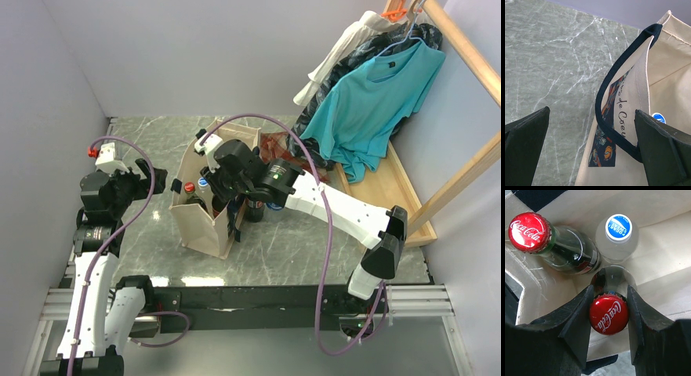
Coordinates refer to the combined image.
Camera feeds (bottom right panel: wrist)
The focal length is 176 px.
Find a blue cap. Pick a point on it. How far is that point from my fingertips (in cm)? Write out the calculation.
Where the fingertips would meet: pixel (610, 289), depth ≈ 14.9 cm
Blue cap: pixel (619, 229), depth ≈ 19.2 cm
Forward = object depth - fingertip depth = 19.2 - 14.9 = 4.3 cm
Right of the fingertips ≈ 0.8 cm
Down from the fingertips ≈ -6.1 cm
Distance = √(forward² + right² + down²) = √(4.3² + 0.8² + (-6.1)²) = 7.5 cm
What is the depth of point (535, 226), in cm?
11.4
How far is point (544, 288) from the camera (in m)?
0.176
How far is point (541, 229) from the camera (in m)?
0.115
